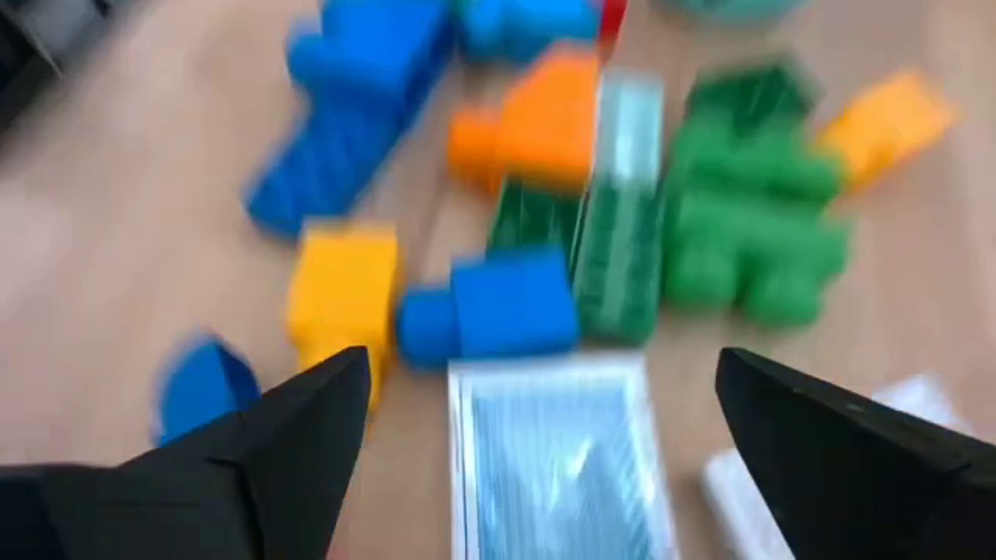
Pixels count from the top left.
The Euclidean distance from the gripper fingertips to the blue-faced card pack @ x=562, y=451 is six centimetres.
